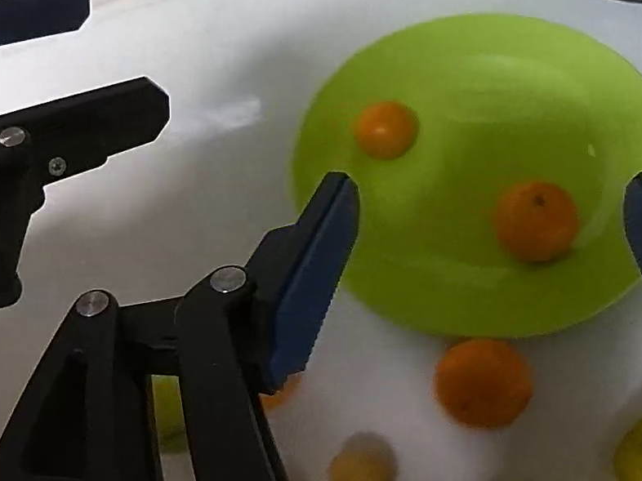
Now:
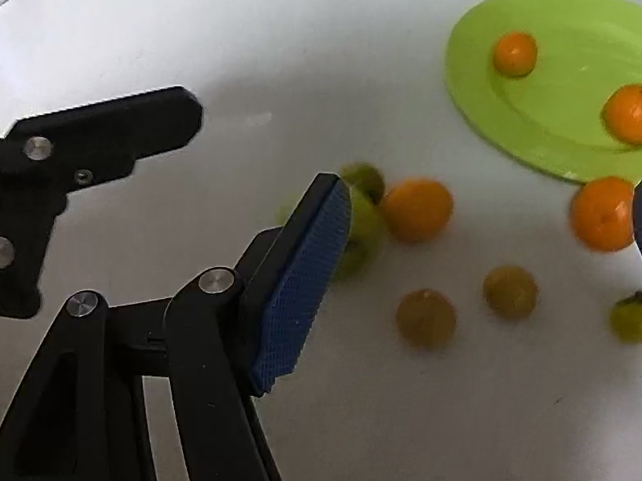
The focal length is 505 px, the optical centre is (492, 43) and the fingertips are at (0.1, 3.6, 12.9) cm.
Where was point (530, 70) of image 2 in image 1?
[411, 149]
